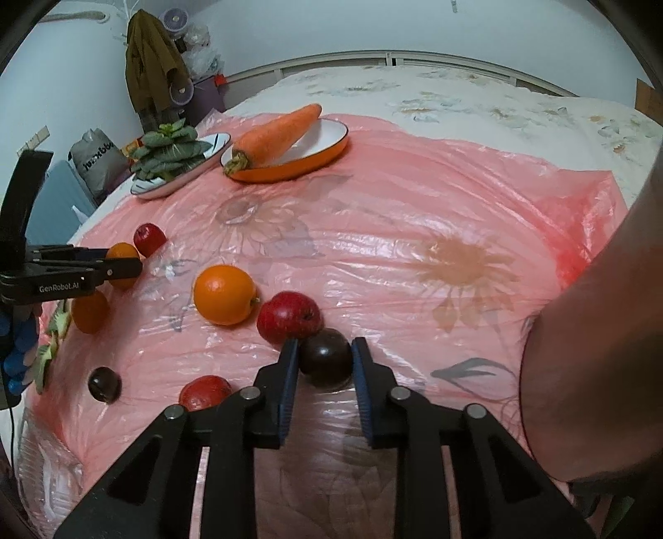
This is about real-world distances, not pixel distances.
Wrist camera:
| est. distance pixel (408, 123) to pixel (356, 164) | 16 centimeters. |
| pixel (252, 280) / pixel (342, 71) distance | 104 centimeters. |
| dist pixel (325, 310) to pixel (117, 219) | 36 centimeters. |
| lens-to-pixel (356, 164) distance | 25 centimeters. |
